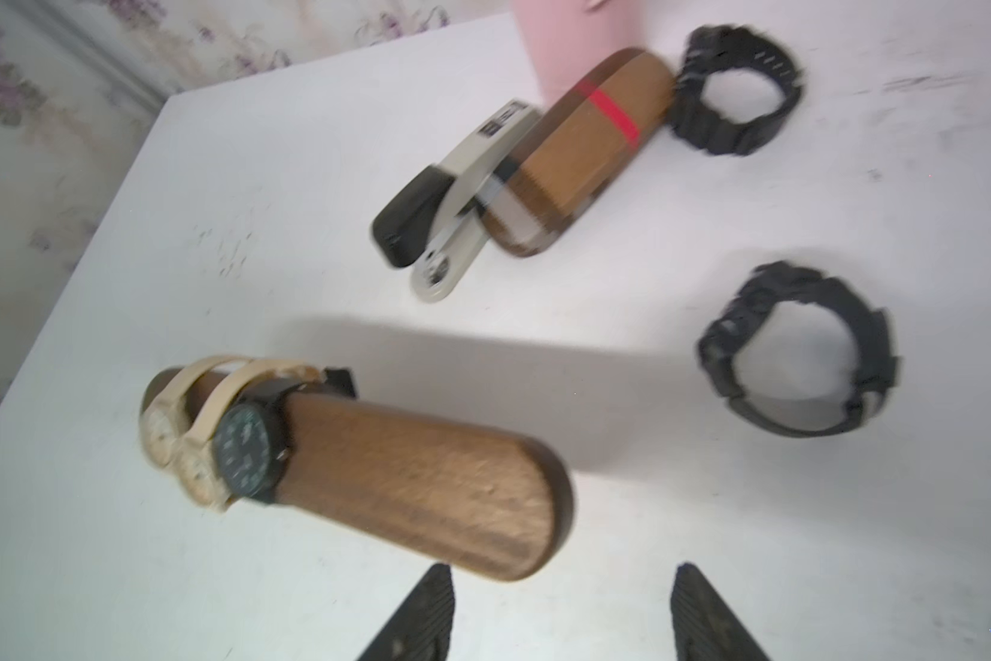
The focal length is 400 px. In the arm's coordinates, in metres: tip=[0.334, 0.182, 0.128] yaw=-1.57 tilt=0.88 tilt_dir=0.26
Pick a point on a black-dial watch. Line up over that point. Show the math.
Black-dial watch: at (250, 437)
Where the gripper would land: (630, 556)
Offset right in the image ≈ -0.156 m
Offset up in the image ≈ 0.047 m
Image right, in the arm's axes = (cos(yaw), sin(yaw)) = (cos(-1.57), sin(-1.57)) = (0.001, -1.000)
Image up, in the arm's axes = (-sin(yaw), cos(yaw)) = (1.000, 0.001)
Move = offset right × image right + offset up × image up = -0.156 × (0.001, -1.000) + 0.047 × (1.000, 0.001) = (0.047, 0.156) m
New position = tip + move = (0.334, 0.182) + (0.047, 0.156) = (0.381, 0.338) m
Length of the move = √(0.047² + 0.156²) = 0.163 m
Lined up before moving (within 0.02 m)? 0.163 ≥ 0.02, so no
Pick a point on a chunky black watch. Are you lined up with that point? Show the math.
Chunky black watch: at (781, 282)
Where the gripper would land: (630, 556)
Offset right in the image ≈ 0.080 m
Offset up in the image ≈ 0.109 m
Image right, in the arm's axes = (cos(yaw), sin(yaw)) = (cos(-1.57), sin(-1.57)) = (0.001, -1.000)
Image up, in the arm's axes = (-sin(yaw), cos(yaw)) = (1.000, 0.001)
Move = offset right × image right + offset up × image up = 0.080 × (0.001, -1.000) + 0.109 × (1.000, 0.001) = (0.109, -0.080) m
New position = tip + move = (0.334, 0.182) + (0.109, -0.080) = (0.443, 0.102) m
Length of the move = √(0.109² + (-0.080)²) = 0.135 m
Lined up (within 0.02 m)? 0.135 ≥ 0.02, so no
